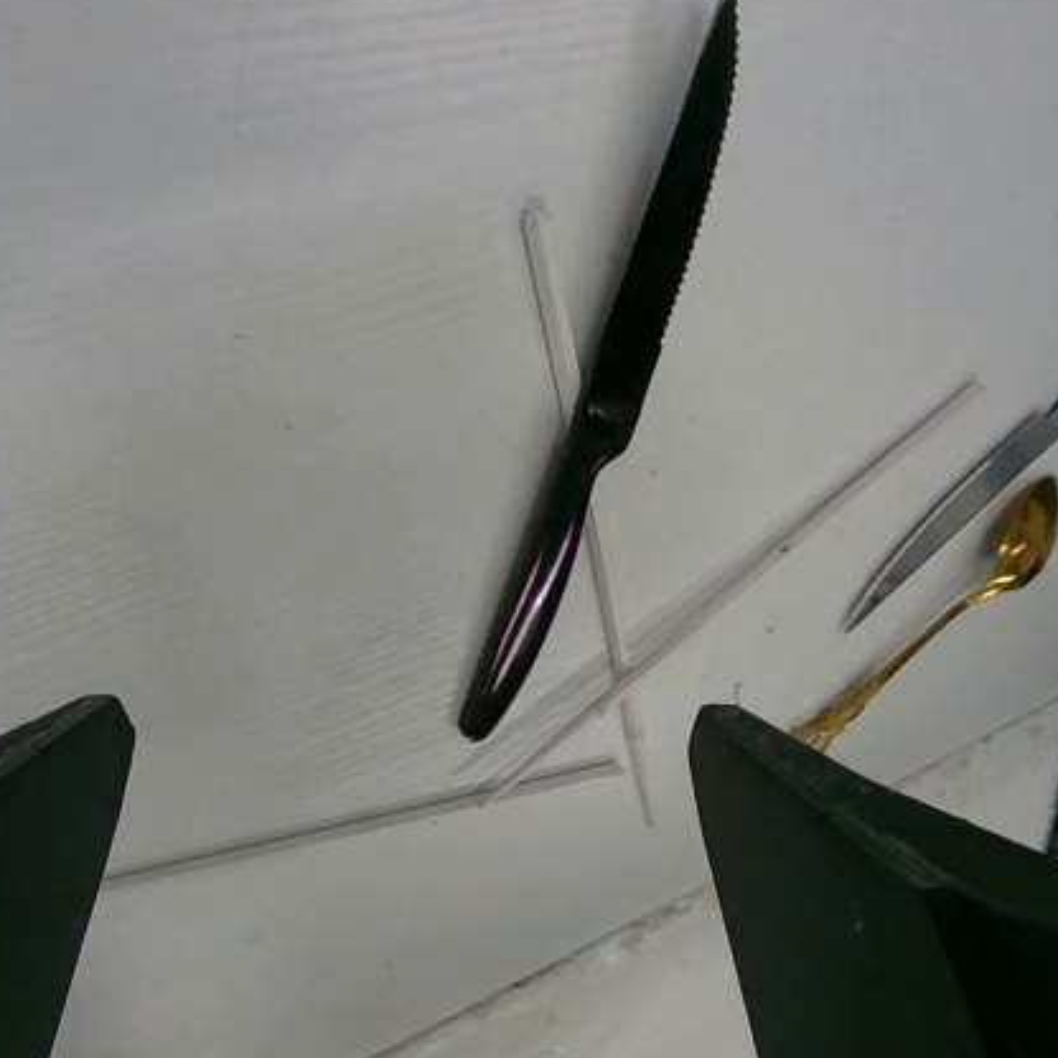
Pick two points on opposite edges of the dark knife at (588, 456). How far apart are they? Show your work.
Real span: about 20.0 cm
Edges: (487, 733), (737, 53)
Span in pixels = sqrt((737 - 487)^2 + (733 - 53)^2) = 724 px
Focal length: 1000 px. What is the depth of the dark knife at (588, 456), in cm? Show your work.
Distance = focal length * real span / span in pixels = 1000 * 20.0 / 724 = 27.6 cm
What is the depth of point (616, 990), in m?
0.414
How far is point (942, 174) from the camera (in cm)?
30.8
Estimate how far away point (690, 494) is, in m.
0.319
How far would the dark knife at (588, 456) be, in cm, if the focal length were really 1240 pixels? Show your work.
Distance = focal length * real span / span in pixels = 1240 * 20.0 / 724 = 34.3 cm
